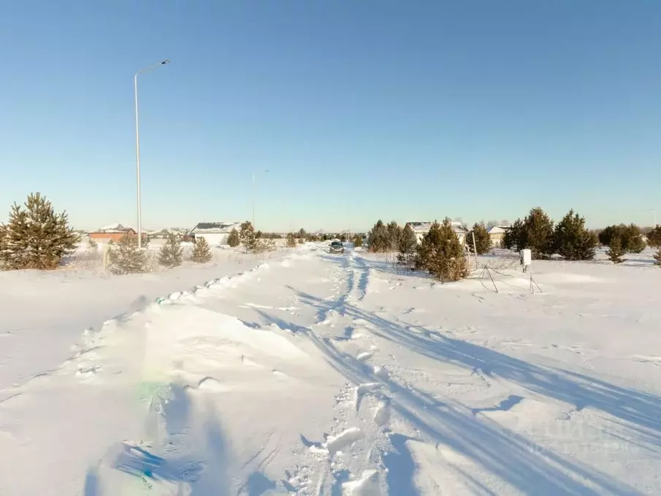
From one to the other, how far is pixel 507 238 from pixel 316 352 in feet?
116

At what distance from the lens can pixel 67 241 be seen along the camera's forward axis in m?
16.6

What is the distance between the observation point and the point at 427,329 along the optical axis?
28.1ft

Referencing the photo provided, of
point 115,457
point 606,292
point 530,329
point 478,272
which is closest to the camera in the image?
point 115,457

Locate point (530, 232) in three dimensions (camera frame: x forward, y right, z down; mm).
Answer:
(29629, 15696, -1202)

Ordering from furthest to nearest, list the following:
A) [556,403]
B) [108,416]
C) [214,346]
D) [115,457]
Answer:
[214,346]
[556,403]
[108,416]
[115,457]

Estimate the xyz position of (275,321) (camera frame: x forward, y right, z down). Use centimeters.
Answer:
(903, -128, 173)

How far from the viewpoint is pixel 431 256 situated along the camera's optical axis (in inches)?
678

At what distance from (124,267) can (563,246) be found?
2854cm

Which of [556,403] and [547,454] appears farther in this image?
[556,403]

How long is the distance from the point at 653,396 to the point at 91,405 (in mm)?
6399

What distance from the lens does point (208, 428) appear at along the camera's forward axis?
3.76 metres

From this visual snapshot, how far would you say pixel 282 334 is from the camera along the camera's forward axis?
22.6 ft

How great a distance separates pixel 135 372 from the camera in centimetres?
470

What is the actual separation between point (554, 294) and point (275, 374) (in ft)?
38.6

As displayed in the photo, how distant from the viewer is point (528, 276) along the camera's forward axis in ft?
54.9

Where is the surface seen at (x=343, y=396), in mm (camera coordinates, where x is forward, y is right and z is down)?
(4750, 164, 1856)

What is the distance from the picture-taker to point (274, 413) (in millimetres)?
4188

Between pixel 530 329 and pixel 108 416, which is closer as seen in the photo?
pixel 108 416

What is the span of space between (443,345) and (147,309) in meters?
5.35

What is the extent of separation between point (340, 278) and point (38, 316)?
13146mm

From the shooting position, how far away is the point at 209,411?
13.4 ft

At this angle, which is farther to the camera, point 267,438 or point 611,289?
point 611,289
